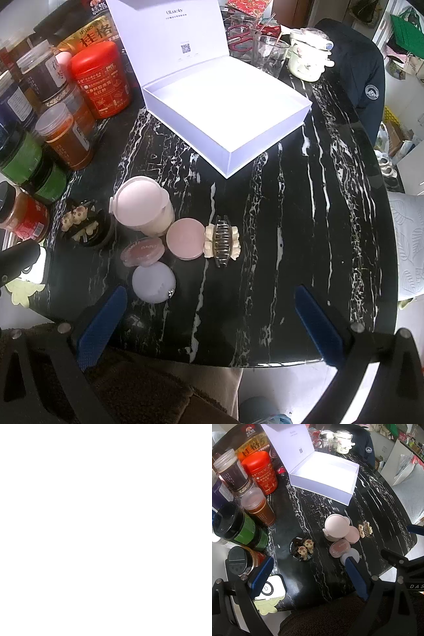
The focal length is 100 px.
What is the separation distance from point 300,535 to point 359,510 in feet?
0.72

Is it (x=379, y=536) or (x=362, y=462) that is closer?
(x=379, y=536)

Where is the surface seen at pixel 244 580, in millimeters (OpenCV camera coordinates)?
(-62, 45, 61)

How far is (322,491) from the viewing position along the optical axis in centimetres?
32.4

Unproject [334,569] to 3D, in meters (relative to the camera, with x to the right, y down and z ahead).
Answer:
(0.045, 0.108, 0.258)

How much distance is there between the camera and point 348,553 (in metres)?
0.24

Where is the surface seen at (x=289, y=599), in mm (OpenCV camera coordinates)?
(-74, 190, 218)

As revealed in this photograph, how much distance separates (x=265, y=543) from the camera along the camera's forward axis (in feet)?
0.81

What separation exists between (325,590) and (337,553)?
109mm

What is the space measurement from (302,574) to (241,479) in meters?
0.29

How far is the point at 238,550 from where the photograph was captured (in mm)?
148

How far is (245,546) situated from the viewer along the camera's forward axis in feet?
0.58

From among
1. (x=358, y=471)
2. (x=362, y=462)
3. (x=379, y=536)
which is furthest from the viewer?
(x=362, y=462)

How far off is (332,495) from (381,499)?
0.800 feet

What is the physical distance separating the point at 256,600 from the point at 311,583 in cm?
17.3

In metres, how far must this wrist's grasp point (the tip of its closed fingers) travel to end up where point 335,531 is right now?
0.11

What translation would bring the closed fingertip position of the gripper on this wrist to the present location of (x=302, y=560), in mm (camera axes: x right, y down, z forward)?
(-30, 51, 128)

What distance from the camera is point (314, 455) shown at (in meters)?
0.39

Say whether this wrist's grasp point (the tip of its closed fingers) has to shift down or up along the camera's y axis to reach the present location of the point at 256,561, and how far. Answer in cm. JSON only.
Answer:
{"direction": "down", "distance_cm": 3.5}

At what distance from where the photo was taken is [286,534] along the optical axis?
28.3 centimetres

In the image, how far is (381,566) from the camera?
0.874 ft

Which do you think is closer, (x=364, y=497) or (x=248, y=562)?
(x=248, y=562)

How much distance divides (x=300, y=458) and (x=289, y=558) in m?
0.36

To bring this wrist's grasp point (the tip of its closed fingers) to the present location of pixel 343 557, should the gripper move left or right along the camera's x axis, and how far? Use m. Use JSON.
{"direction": "right", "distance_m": 0.076}

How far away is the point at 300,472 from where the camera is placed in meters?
0.36

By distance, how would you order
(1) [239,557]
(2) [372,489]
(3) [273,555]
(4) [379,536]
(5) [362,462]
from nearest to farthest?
(1) [239,557] < (3) [273,555] < (4) [379,536] < (2) [372,489] < (5) [362,462]

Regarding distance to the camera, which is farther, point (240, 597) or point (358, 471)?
point (358, 471)
